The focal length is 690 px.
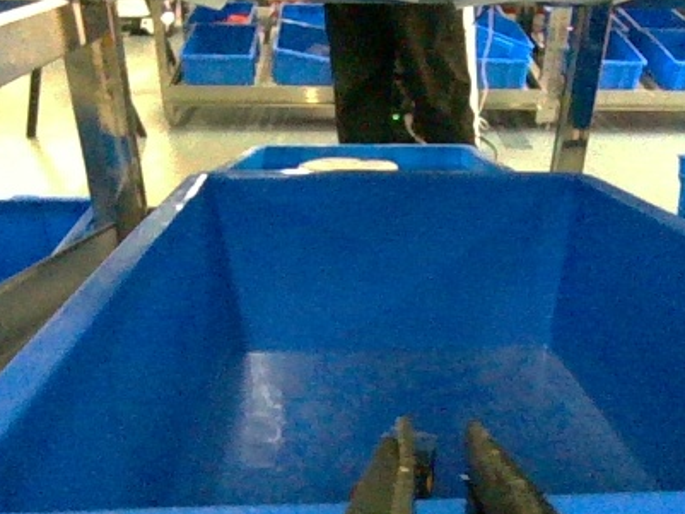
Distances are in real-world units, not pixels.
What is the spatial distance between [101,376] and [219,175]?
347 millimetres

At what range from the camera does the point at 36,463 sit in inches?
8.55

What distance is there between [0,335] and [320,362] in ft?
1.059

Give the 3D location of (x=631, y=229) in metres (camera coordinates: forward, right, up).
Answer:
(0.501, 0.213, 0.020)

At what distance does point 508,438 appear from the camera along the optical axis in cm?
51.2

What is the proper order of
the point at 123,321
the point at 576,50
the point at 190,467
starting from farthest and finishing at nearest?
1. the point at 576,50
2. the point at 190,467
3. the point at 123,321

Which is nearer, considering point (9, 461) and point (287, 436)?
point (9, 461)

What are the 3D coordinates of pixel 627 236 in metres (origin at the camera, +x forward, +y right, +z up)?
(0.506, 0.212, 0.015)

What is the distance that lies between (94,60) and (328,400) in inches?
24.50

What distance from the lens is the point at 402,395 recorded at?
574 mm

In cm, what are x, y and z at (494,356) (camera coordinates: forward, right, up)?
(63.6, 14.2, -9.3)

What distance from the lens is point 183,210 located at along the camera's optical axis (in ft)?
1.611

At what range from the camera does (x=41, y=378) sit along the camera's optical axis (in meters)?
0.233

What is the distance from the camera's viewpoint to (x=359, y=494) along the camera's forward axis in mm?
81

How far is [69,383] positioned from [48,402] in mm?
21

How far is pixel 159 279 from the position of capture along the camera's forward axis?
1.323 feet

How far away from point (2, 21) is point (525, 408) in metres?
0.658

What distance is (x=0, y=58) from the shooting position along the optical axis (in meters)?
0.743

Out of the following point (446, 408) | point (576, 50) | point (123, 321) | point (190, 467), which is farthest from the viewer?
point (576, 50)

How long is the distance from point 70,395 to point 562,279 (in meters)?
0.478

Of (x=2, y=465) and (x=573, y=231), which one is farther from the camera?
(x=573, y=231)

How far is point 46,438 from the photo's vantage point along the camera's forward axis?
0.227 metres

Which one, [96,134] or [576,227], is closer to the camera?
[576,227]
